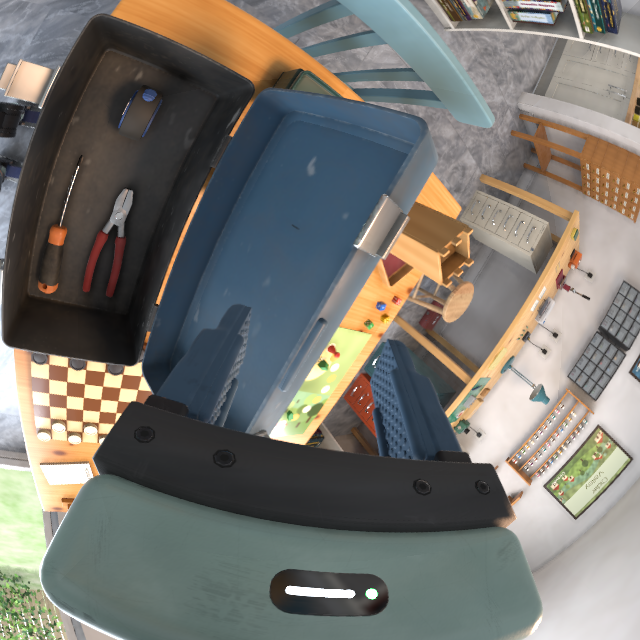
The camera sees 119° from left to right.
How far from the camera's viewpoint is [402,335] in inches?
98.73

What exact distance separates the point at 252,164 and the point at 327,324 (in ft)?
0.746

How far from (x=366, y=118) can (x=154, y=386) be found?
0.404 meters

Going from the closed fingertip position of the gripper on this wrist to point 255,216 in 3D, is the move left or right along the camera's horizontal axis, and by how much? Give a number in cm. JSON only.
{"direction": "left", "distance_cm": 7.0}

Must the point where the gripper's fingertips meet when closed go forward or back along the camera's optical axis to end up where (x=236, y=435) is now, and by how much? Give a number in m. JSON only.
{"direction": "back", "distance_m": 0.091}

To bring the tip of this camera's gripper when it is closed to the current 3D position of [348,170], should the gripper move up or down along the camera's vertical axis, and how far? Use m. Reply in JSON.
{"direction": "up", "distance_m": 0.154}

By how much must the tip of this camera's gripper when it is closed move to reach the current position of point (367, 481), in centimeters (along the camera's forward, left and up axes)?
(-9.4, -1.3, -2.1)

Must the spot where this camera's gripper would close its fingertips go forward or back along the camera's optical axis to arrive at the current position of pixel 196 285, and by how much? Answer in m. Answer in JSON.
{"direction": "forward", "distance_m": 0.224}

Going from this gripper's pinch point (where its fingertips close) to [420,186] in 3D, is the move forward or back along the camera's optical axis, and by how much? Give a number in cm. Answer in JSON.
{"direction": "forward", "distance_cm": 6.3}

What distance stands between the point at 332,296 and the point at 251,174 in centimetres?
21.4

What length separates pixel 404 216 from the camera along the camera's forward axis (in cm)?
20.2

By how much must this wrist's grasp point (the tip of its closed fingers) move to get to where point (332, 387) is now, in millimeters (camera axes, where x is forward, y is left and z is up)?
(763, -40, -190)

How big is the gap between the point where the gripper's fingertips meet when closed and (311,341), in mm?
74

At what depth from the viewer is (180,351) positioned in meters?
0.410

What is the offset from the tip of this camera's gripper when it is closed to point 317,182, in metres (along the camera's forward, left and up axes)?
(0.133, 0.000, 0.150)

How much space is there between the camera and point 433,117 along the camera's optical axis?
4.622 ft

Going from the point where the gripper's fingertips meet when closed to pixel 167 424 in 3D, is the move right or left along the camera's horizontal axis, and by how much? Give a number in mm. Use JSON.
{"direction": "left", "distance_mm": 30}

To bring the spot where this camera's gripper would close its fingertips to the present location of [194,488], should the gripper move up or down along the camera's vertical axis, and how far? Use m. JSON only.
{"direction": "down", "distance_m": 0.017}

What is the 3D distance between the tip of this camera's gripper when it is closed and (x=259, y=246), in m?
0.206

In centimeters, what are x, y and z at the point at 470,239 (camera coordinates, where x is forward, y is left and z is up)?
(228.2, -124.3, 66.5)
